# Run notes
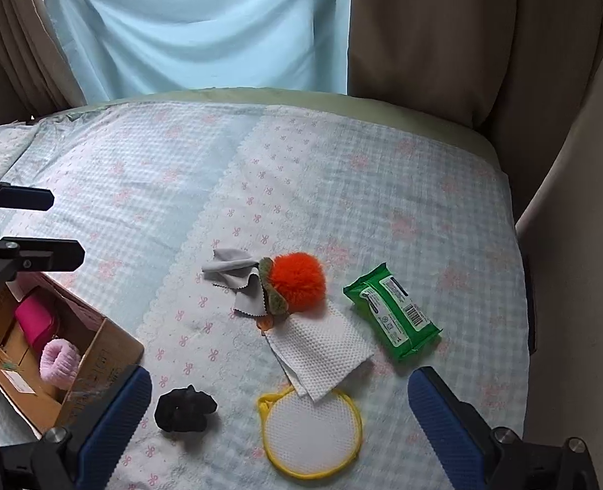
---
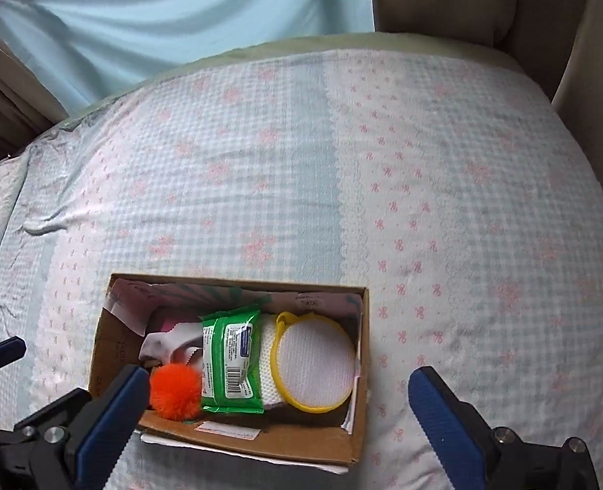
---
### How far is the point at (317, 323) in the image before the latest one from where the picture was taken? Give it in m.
0.351 metres.

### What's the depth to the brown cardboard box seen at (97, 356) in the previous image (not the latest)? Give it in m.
0.272 metres.

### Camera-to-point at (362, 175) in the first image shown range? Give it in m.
0.526 metres.

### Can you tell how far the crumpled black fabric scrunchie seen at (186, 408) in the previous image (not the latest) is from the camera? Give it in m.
0.275 metres.

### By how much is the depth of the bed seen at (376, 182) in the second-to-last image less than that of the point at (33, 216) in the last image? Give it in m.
0.086 metres.

